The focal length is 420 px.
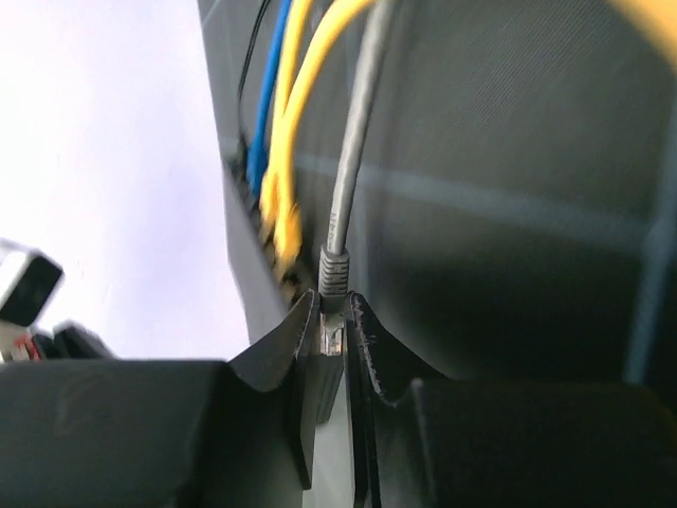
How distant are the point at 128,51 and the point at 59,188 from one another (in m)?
0.16

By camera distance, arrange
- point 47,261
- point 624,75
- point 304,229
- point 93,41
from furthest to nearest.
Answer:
point 93,41 → point 47,261 → point 304,229 → point 624,75

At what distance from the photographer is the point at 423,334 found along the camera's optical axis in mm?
133

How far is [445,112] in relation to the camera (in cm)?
10.3

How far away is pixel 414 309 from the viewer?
136 millimetres

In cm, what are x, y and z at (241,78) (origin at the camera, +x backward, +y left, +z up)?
(-28.6, 6.8, 12.1)

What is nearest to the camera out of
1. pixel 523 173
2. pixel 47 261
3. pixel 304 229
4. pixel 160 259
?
pixel 523 173

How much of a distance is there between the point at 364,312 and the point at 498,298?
38mm

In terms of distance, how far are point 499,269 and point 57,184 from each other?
1.582 feet

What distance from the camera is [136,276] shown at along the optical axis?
489mm

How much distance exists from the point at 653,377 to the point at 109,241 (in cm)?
50.9

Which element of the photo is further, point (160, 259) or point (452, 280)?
point (160, 259)

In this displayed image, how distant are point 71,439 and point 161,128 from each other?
482 mm

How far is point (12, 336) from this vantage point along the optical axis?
8.83 inches

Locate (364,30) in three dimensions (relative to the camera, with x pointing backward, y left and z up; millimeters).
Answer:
(-131, -8, 71)

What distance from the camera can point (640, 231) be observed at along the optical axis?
0.07 m

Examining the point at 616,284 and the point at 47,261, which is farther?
the point at 47,261

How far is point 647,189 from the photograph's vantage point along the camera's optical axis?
6.3 cm

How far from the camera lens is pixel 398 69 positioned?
0.12 metres

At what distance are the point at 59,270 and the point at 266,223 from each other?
144mm

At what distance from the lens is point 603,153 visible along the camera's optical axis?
0.225ft

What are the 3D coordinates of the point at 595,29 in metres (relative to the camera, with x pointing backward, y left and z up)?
(-0.066, -0.041, 0.036)

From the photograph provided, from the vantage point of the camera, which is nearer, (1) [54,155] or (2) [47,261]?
(2) [47,261]
